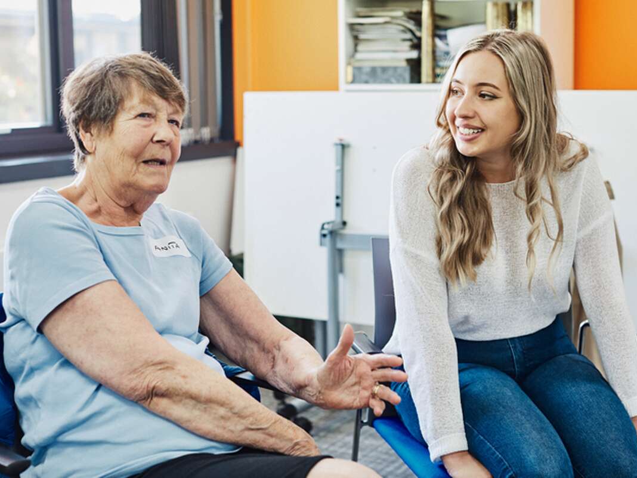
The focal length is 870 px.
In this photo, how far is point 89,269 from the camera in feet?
4.76

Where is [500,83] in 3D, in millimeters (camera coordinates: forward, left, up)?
(1830, -385, 329)

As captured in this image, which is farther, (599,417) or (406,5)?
(406,5)

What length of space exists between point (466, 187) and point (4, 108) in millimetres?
2100

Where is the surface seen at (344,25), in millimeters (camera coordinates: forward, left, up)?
(3385, -102, 835)

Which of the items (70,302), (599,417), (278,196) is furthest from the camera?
(278,196)

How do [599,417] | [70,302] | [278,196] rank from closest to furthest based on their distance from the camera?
[70,302], [599,417], [278,196]

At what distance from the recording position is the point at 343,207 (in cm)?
322

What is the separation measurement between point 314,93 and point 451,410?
180cm

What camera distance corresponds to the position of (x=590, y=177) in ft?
6.28

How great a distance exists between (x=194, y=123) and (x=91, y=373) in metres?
2.64

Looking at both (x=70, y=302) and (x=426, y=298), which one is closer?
(x=70, y=302)

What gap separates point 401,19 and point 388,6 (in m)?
0.28

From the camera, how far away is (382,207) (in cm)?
316

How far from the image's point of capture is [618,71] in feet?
11.6

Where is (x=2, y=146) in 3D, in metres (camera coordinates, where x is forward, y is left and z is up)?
(3.15, 1.15, 0.34)

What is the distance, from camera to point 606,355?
6.18ft

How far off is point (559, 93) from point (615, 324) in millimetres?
1287

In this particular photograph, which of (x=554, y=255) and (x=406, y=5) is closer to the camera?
(x=554, y=255)

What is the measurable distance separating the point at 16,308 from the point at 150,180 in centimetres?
33

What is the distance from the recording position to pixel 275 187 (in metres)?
3.35

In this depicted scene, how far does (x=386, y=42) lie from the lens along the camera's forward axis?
3.39m

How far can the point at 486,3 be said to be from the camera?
341 cm
